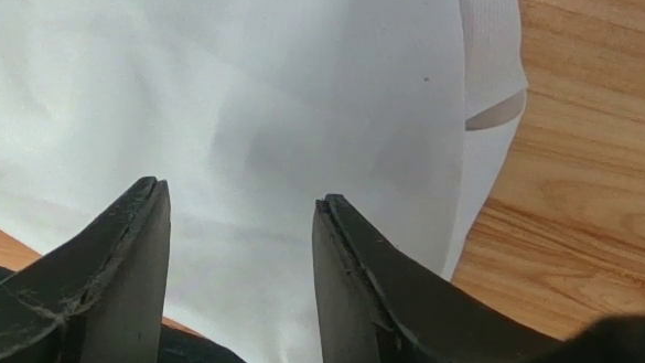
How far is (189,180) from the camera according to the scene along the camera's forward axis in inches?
7.04

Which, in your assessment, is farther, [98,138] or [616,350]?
[98,138]

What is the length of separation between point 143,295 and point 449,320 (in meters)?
0.05

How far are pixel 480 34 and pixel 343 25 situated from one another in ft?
0.10

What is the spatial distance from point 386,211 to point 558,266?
43 millimetres

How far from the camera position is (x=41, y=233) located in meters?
0.19

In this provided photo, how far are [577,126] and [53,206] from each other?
0.434 ft

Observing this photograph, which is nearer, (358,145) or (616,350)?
(616,350)

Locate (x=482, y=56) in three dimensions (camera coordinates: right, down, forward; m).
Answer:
(0.034, -0.027, 0.158)

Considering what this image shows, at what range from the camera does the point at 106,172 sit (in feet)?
0.59

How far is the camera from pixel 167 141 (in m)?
0.17

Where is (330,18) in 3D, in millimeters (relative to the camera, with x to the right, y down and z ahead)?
(1, -36, 156)

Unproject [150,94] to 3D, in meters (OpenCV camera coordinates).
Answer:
(-0.042, -0.021, 0.169)

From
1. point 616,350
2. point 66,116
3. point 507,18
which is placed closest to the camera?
point 616,350

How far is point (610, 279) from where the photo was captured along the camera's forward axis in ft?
0.59

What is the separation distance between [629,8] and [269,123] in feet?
0.27

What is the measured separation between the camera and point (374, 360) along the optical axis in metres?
0.08

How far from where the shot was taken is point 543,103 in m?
0.16

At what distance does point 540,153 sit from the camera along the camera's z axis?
0.549 ft

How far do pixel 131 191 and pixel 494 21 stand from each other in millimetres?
84

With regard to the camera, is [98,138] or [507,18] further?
[98,138]

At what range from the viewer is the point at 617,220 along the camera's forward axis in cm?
17.4

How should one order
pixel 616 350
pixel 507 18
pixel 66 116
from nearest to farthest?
1. pixel 616 350
2. pixel 507 18
3. pixel 66 116
